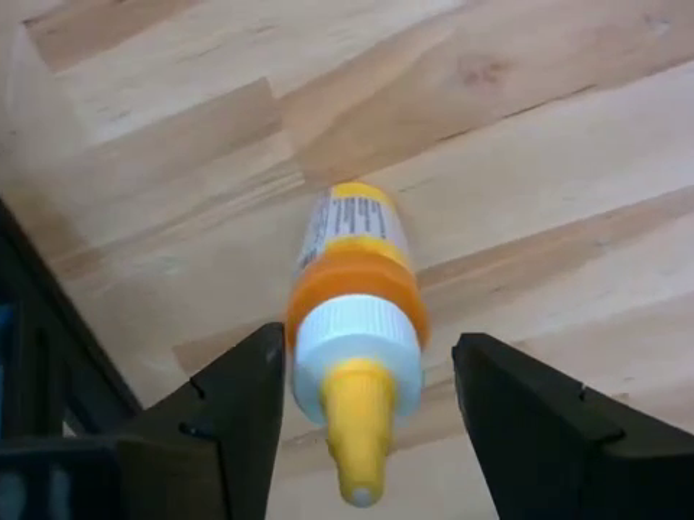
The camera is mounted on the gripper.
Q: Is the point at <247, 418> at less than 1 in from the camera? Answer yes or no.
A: no
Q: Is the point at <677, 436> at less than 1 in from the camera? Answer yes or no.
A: no
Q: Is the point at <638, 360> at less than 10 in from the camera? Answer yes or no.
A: yes
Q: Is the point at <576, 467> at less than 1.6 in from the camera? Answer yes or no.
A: no
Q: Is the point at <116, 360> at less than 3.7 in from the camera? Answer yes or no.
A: no
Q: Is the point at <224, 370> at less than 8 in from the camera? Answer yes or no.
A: yes
